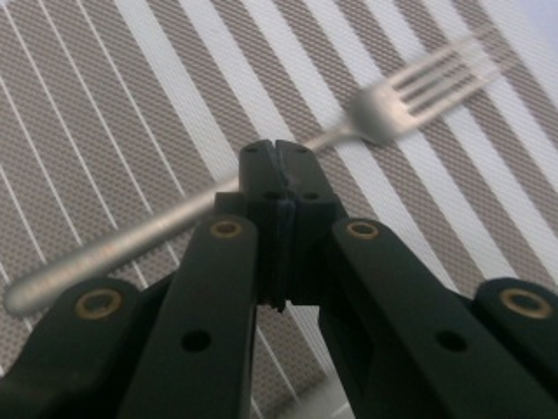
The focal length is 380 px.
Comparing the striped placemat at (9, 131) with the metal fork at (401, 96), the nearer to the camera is the striped placemat.
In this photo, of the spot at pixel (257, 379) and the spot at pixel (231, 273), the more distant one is the spot at pixel (257, 379).
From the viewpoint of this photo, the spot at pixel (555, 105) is 6.4 inches away.
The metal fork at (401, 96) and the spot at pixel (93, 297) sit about 5.2 inches from each other.
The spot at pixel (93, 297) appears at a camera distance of 2.5 inches.
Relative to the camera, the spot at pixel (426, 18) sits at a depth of 6.3 inches.
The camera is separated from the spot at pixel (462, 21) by 6.4 inches.
